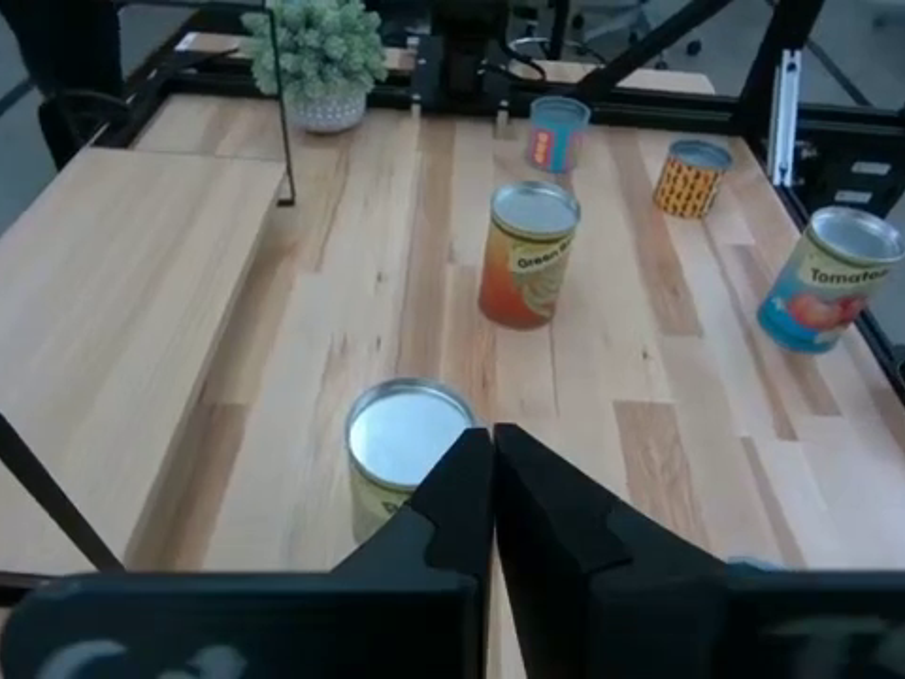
<question>If the arm must approach the orange can seen at x=536, y=210 from the side without crossing over the shelved can seen at x=851, y=248 in the image, should it come from the right or left?</question>
<answer>Left.</answer>
<question>If a person has spotted the orange can seen at x=536, y=210, is looking rightward in the picture the right advice for finding the shelved can seen at x=851, y=248?</question>
<answer>Yes.</answer>
